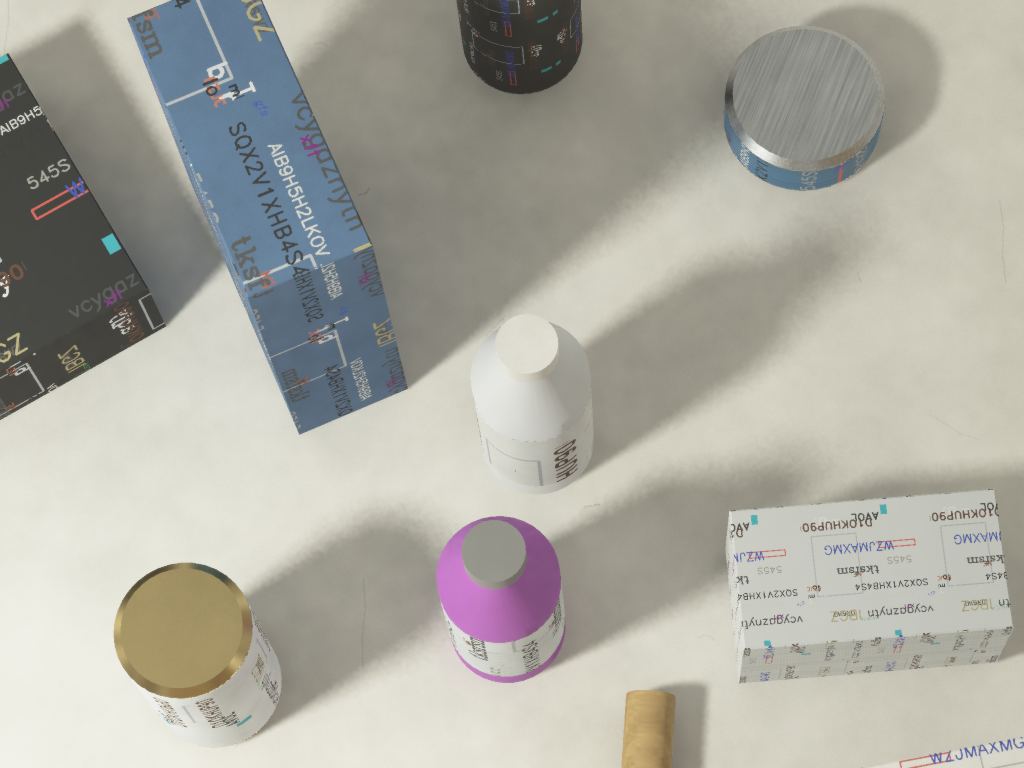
Looking through the camera, the bottle seen at <502, 598> is about 1.3 metres away.
distance from the bottle seen at <502, 598> to the box seen at <867, 585> is roughly 0.2 metres
Measured from the camera, the box seen at <867, 585> is 1.4 metres away.
The can seen at <198, 654> has a depth from the camera of 1.3 metres.
The camera sees the spot at pixel <745, 70> at a depth of 1.5 metres.
A string stretched from the can seen at <198, 654> to the spot at pixel <48, 170> would measure 0.3 metres.
